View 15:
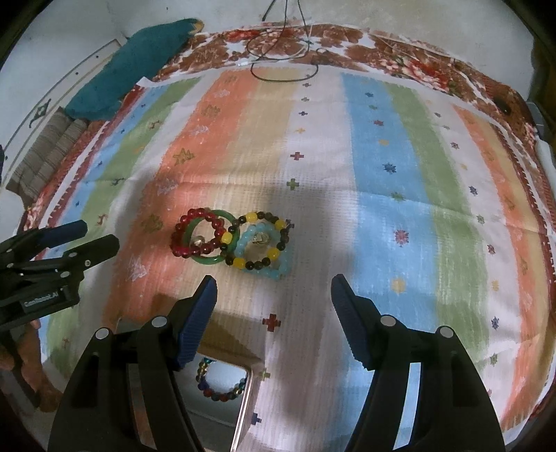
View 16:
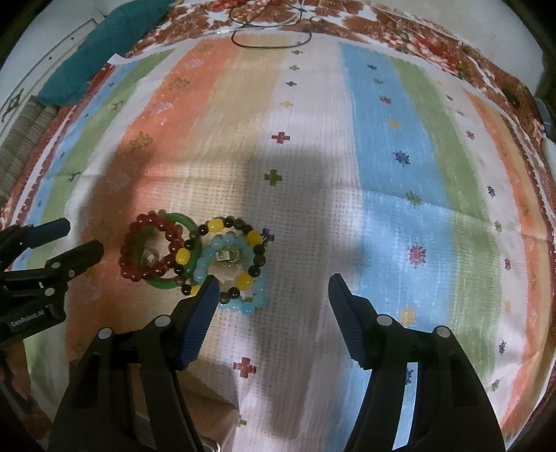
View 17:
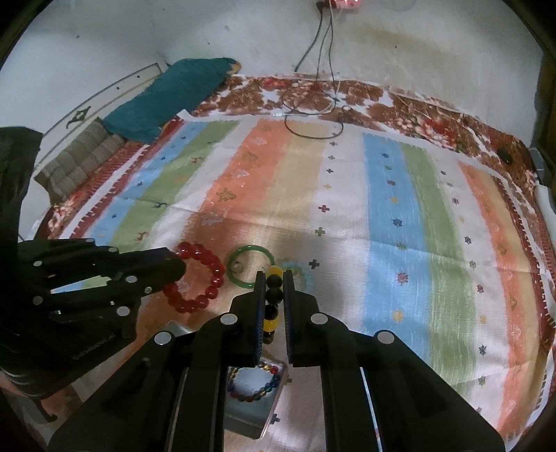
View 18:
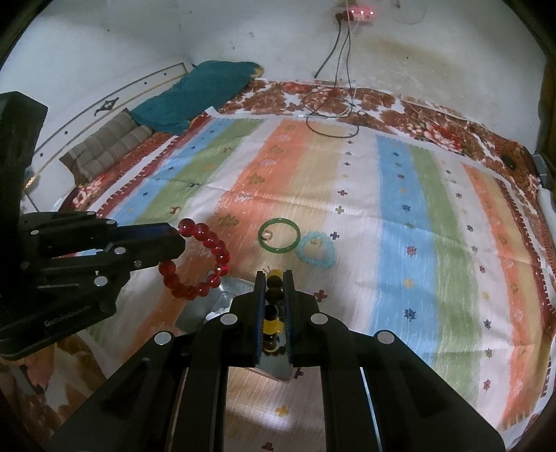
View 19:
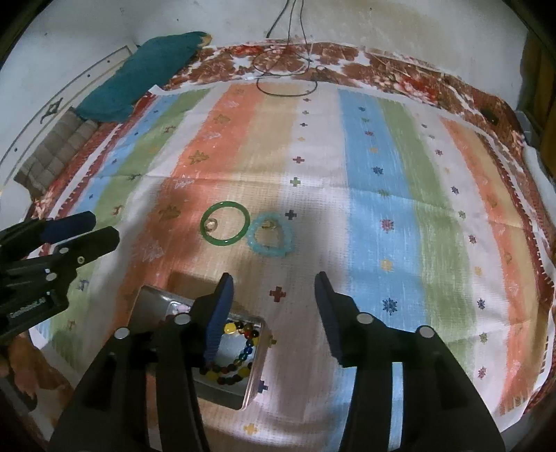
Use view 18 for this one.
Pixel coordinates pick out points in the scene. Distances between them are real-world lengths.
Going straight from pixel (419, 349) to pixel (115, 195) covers 74.3 centimetres.
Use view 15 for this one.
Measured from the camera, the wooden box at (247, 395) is 16.7 centimetres away.
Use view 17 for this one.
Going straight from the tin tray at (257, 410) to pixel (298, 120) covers 69.3 centimetres.
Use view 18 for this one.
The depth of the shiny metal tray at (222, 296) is 26.6 centimetres.
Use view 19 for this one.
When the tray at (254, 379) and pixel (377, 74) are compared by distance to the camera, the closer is the tray at (254, 379).
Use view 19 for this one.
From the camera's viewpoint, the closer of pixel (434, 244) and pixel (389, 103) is pixel (434, 244).
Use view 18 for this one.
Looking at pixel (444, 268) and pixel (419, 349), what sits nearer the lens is pixel (419, 349).
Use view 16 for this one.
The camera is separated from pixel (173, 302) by 16.4 centimetres.
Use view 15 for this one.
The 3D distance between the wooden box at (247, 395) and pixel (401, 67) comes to 84.8 centimetres.
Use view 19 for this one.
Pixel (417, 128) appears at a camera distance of 41.4 centimetres.
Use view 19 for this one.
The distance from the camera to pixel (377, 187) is 31.5 centimetres.
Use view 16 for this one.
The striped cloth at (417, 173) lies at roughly 19.9 centimetres from the camera.
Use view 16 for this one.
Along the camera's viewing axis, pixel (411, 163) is 20.4 centimetres out.
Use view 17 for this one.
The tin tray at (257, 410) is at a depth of 18.5 centimetres.
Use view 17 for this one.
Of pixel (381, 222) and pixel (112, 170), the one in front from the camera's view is pixel (381, 222).
